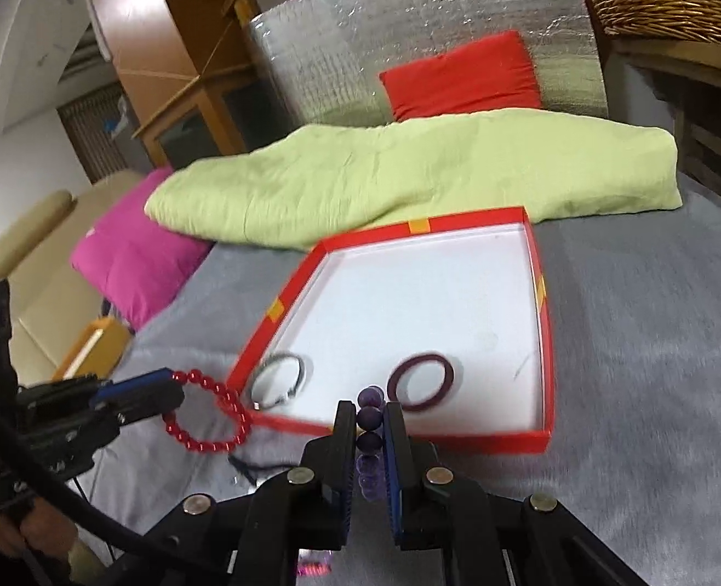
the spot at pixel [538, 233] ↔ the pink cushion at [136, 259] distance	0.699 meters
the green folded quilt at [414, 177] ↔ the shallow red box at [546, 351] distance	0.300 meters
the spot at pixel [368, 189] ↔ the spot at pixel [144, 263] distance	0.466 meters
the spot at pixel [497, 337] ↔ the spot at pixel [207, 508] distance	0.238 meters
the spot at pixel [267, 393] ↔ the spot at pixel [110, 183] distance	1.129 meters
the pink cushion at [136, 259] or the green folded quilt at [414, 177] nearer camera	the green folded quilt
